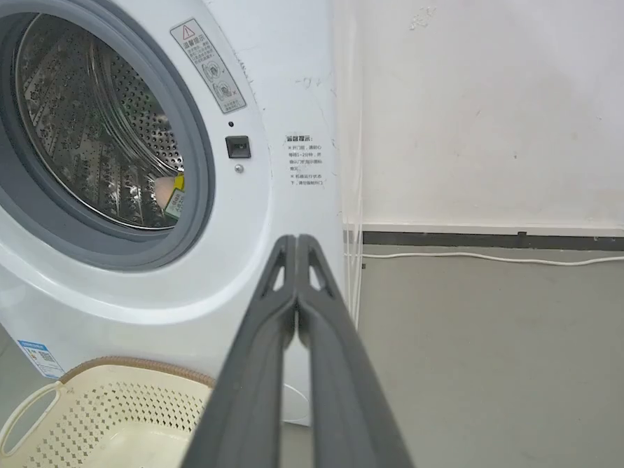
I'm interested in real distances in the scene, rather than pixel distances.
Straight-line distance, the point at x=180, y=90 to the point at x=106, y=349?
Close to 451 millimeters.
Would you say the point at x=556, y=50 sits under 1000 millimeters away from the camera?
yes
Is the camera more than 1000 millimeters away from the point at x=188, y=387?
no
Guess how far the point at x=180, y=90 is from the lens.
The depth is 301 millimeters.
Please compare the point at x=42, y=176 and the point at x=401, y=87 and say which is nearer to the camera.
The point at x=42, y=176 is in front.
Compared with the point at x=106, y=349, is the point at x=248, y=177 closer to the camera?
yes
